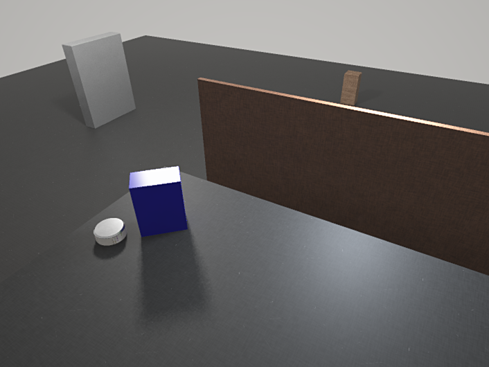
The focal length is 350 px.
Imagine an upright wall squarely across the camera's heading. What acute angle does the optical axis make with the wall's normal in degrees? 35 degrees
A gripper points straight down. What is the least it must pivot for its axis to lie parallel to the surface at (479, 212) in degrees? 0 degrees
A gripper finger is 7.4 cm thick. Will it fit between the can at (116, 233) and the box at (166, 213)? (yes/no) no
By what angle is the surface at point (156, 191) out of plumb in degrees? 0 degrees
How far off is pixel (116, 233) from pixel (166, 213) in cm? 14.7 cm
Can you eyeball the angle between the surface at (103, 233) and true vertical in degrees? 89 degrees
